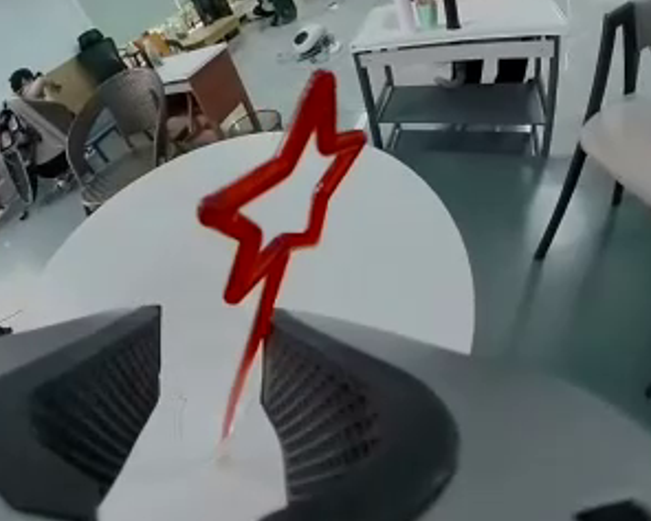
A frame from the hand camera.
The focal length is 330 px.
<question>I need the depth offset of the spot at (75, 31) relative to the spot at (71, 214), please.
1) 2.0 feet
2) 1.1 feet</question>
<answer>1</answer>
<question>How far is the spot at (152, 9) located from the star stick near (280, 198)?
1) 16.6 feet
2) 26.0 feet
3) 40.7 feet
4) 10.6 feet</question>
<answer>1</answer>
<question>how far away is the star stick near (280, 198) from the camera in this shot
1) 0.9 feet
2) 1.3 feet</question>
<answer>2</answer>
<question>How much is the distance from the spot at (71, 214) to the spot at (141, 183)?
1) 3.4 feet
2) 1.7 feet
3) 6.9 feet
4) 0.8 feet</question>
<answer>3</answer>
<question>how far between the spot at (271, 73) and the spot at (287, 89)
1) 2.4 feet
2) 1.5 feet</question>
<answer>2</answer>
